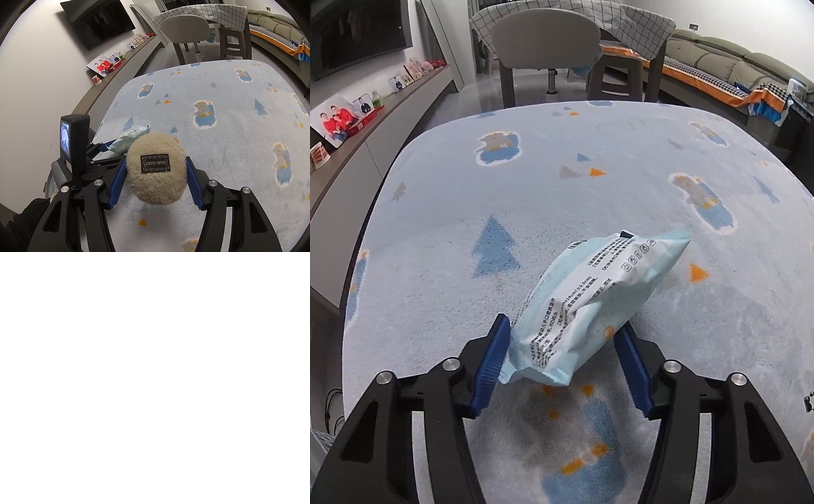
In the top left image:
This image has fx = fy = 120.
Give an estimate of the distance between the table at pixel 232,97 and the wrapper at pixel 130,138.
I get 26.8 cm.

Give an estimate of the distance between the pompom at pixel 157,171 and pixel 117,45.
I get 187.9 cm.

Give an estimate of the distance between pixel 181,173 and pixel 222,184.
I get 11.5 cm.

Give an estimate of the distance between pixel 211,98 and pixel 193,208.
I get 25.6 cm.

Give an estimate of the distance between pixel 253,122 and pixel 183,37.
I get 79.7 cm.

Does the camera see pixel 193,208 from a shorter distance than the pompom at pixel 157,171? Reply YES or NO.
NO.

